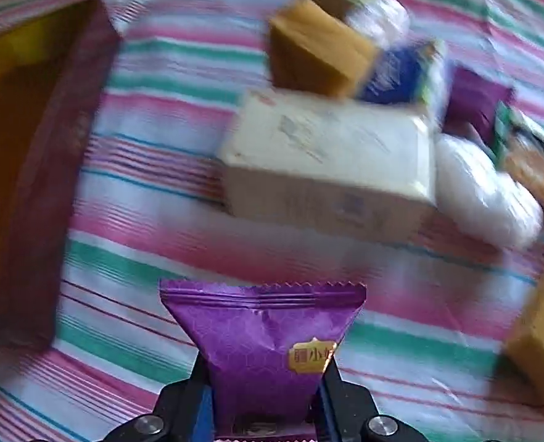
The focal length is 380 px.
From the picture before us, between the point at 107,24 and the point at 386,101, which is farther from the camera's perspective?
the point at 107,24

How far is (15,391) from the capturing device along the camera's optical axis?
186mm

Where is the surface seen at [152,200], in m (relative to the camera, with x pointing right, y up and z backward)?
(-0.079, 0.014, -0.243)

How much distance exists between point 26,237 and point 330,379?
0.188 m

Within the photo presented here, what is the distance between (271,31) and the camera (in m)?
0.216

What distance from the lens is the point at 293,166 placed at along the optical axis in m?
0.191

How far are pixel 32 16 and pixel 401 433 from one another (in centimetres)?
59.5

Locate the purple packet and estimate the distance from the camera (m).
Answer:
[262,347], 0.091 m

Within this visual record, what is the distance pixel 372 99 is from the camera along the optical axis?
22.9 cm

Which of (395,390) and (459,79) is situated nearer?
(395,390)

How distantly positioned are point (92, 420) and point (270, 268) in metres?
0.139

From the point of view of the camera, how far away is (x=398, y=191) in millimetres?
184

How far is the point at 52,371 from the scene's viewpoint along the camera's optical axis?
0.191 metres

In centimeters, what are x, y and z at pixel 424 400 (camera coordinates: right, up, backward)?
(8.5, -9.7, -18.0)

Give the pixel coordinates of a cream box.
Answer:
[327,166]

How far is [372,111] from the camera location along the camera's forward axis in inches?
8.16

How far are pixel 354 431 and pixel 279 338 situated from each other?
0.098 feet

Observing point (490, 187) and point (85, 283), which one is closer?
point (490, 187)

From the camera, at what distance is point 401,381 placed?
18.6 centimetres

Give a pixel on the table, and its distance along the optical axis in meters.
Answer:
[142, 166], 0.255 meters
